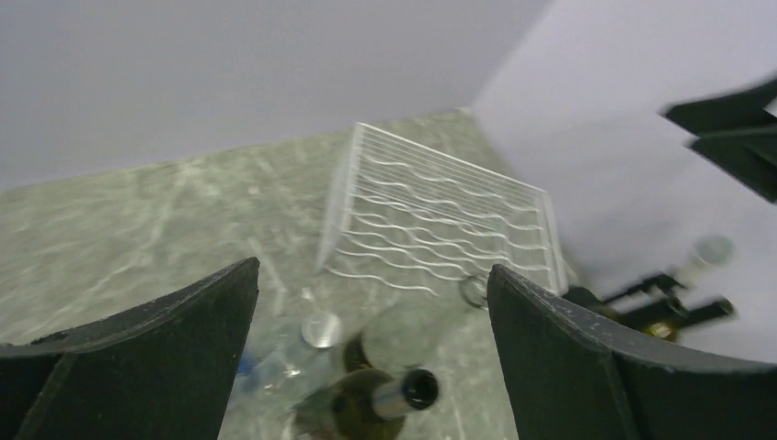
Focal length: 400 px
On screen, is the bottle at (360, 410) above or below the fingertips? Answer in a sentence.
In the 2D image, the bottle at (360, 410) is below the fingertips.
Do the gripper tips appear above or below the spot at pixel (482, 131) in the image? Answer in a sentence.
The gripper tips appear below the spot at pixel (482, 131) in the image.
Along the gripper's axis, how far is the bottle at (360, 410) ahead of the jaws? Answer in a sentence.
Counting only the direction the gripper points, the bottle at (360, 410) is ahead of the jaw tips by 9 mm.
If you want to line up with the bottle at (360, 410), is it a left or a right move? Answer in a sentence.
To bring the tool in line with the bottle at (360, 410), nudge it left.
